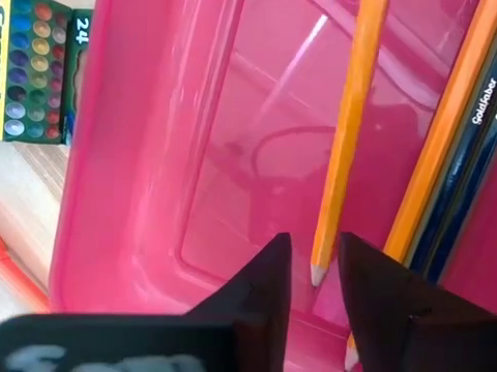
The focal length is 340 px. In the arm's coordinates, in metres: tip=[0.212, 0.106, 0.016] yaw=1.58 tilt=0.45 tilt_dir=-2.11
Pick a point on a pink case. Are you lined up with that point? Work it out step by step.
Pink case: pixel (209, 106)
Going straight down, the gripper lands at: (313, 244)
Gap right in the picture: about -0.056 m
Gap up in the picture: about 0.049 m
Picture right, in the arm's axes = (cos(yaw), sin(yaw)) = (cos(1.58), sin(1.58)) = (-0.009, 1.000)
Picture up, in the arm's axes = (-sin(yaw), cos(yaw)) = (-1.000, -0.009)
Move = gap right * picture right + gap up * picture up = -0.056 * (-0.009, 1.000) + 0.049 * (-1.000, -0.009) = (-0.048, -0.056) m
New position = tip + move = (0.212, 0.106) + (-0.048, -0.056) = (0.164, 0.050) m
Distance to move = sqrt((-0.048)^2 + (-0.056)^2) = 0.074 m
Lined up (within 0.02 m)? 0.074 >= 0.02, so no
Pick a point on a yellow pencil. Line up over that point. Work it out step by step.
Yellow pencil: pixel (333, 184)
Going straight down, the gripper lands at: (313, 244)
Gap right in the picture: about 0.008 m
Gap up in the picture: about 0.021 m
Picture right, in the arm's axes = (cos(yaw), sin(yaw)) = (cos(1.58), sin(1.58)) = (-0.009, 1.000)
Picture up, in the arm's axes = (-sin(yaw), cos(yaw)) = (-1.000, -0.009)
Move = gap right * picture right + gap up * picture up = 0.008 * (-0.009, 1.000) + 0.021 * (-1.000, -0.009) = (-0.021, 0.008) m
New position = tip + move = (0.212, 0.106) + (-0.021, 0.008) = (0.191, 0.114) m
Distance to move = sqrt((-0.021)^2 + 0.008^2) = 0.022 m
Lined up already (within 0.02 m)? 0.022 >= 0.02, so no
